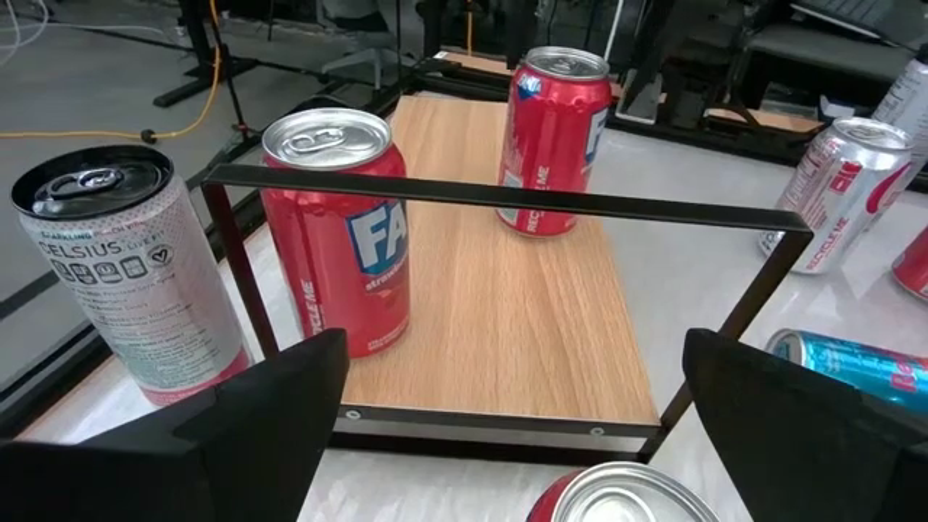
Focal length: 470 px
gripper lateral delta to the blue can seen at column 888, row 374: Right 23.8 centimeters
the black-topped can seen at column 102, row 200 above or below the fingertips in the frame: Above
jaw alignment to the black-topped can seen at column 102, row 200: Left 15.0 centimeters, then up 1.8 centimeters
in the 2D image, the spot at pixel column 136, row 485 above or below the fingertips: Below
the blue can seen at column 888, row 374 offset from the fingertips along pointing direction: 14.1 centimeters
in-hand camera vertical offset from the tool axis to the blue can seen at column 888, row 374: Down 9.9 centimeters
